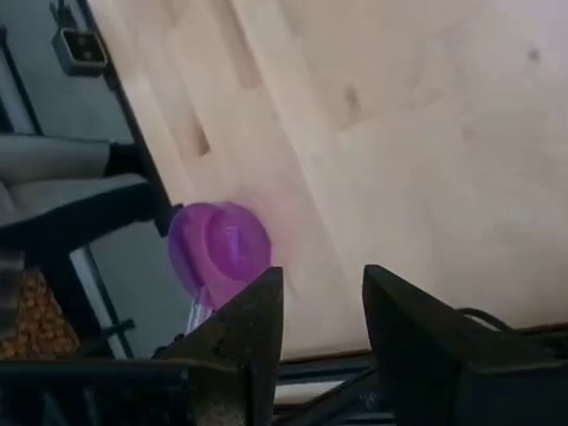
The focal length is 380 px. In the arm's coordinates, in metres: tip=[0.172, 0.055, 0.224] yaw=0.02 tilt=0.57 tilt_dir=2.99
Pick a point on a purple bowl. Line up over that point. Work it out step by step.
Purple bowl: at (218, 240)
Going straight down, the gripper lands at: (455, 173)
Gap right in the picture ≈ -0.243 m
Gap up in the picture ≈ -0.099 m
Picture right, in the arm's axes = (cos(yaw), sin(yaw)) = (cos(0.02), sin(0.02)) = (1.000, 0.020)
Picture up, in the arm's axes = (-sin(yaw), cos(yaw)) = (-0.020, 1.000)
Move = gap right · picture right + gap up · picture up = -0.243 · (1.000, 0.020) + (-0.099) · (-0.020, 1.000) = (-0.241, -0.104) m
Target = tip + move = (0.172, 0.055) + (-0.241, -0.104) = (-0.069, -0.049) m
Length of the move = √((-0.241)² + (-0.104)²) = 0.262 m
Lined up already (within 0.02 m)? 0.262 ≥ 0.02, so no
